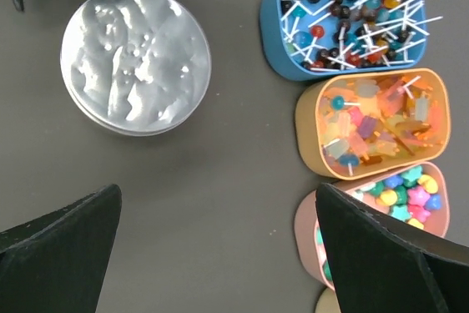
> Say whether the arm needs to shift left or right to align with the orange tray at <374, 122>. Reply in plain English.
In the photo, the orange tray at <374, 122> is found to the right of the gripper.
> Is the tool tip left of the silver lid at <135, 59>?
no
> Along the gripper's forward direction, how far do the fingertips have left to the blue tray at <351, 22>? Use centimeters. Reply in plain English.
The approach depth from the fingertips to the blue tray at <351, 22> is about 25.6 centimeters.
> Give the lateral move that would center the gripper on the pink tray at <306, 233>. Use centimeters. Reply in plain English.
The arm's lateral step to align the jaws with the pink tray at <306, 233> is 8.3 centimeters right.
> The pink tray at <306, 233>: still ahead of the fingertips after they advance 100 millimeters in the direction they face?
no
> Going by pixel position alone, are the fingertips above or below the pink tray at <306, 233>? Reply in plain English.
In the camera image, the fingertips are above the pink tray at <306, 233>.
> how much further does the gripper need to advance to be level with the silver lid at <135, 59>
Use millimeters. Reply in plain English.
Along the tool axis, the silver lid at <135, 59> sits beyond the tool tip by 76 millimeters.
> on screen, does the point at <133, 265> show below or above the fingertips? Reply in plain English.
The point at <133, 265> appears below the fingertips in the photo.
